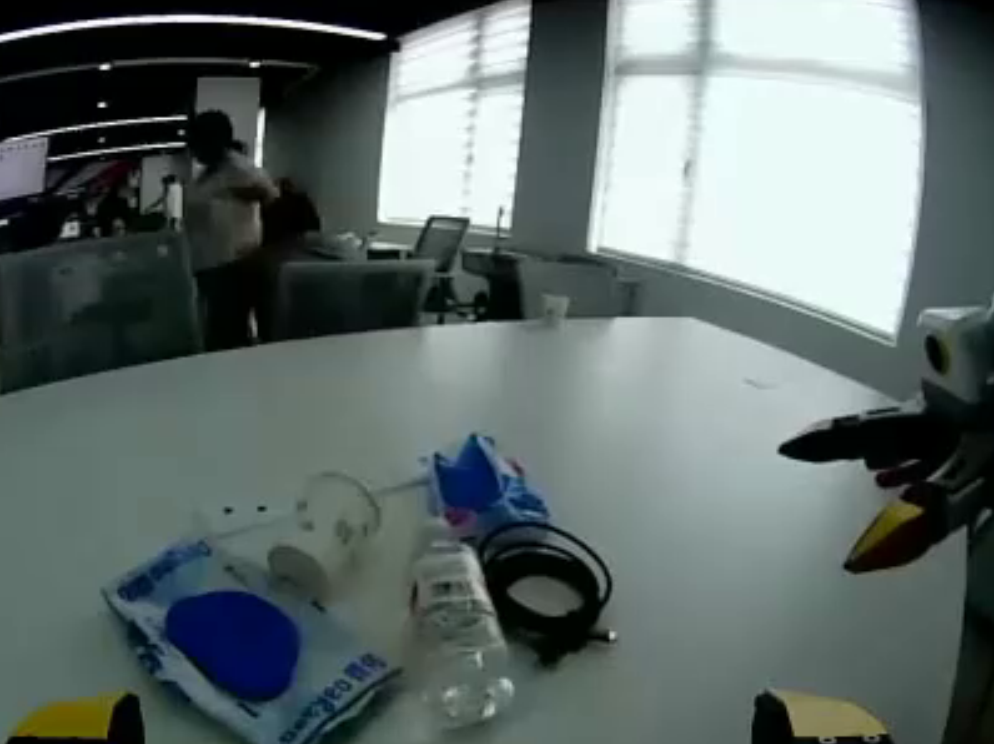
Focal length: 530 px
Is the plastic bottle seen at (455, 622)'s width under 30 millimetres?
No.
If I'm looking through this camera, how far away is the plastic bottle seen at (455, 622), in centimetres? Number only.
32.1
